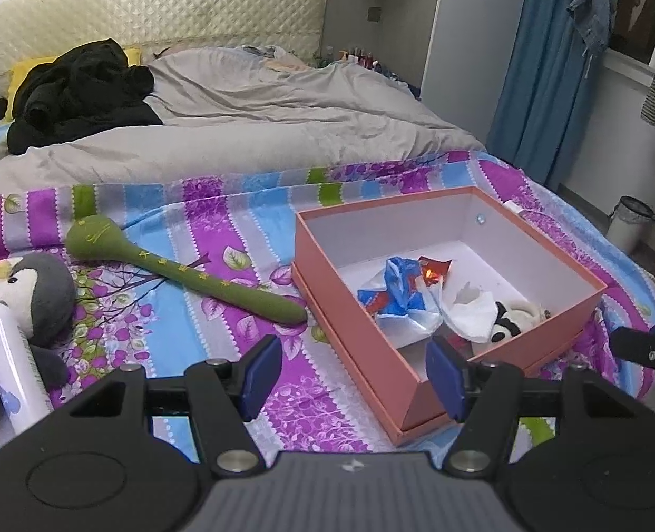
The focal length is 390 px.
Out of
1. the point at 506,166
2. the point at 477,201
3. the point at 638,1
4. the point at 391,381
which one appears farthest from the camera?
the point at 638,1

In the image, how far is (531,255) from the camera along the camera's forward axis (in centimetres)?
57.2

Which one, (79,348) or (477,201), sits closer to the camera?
(79,348)

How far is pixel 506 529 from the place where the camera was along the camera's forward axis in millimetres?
42

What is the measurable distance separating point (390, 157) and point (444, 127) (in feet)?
1.137

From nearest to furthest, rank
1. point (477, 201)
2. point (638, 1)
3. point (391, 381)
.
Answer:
point (391, 381)
point (477, 201)
point (638, 1)

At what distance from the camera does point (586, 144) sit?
2.013 meters

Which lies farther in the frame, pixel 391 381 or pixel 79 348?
pixel 79 348

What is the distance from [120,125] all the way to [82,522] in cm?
104.0

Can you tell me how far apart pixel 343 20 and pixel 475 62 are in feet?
2.684

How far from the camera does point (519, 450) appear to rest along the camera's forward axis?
378 mm

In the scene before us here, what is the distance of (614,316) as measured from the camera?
1.669 ft

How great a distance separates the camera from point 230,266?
608 millimetres

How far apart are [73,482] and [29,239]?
73.3 cm

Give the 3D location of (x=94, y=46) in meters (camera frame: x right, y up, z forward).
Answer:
(-0.734, 0.661, 0.919)

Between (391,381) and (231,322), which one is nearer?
(391,381)

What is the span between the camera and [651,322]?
549 mm

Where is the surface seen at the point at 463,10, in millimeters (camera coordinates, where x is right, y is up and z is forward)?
(718, 1386, 1721)

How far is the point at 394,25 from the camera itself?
6.424ft

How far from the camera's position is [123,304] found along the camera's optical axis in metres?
0.529

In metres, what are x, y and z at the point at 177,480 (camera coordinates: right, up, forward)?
(-0.024, -0.034, 0.053)

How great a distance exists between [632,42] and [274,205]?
226.1 cm

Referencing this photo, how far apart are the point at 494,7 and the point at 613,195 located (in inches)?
53.54
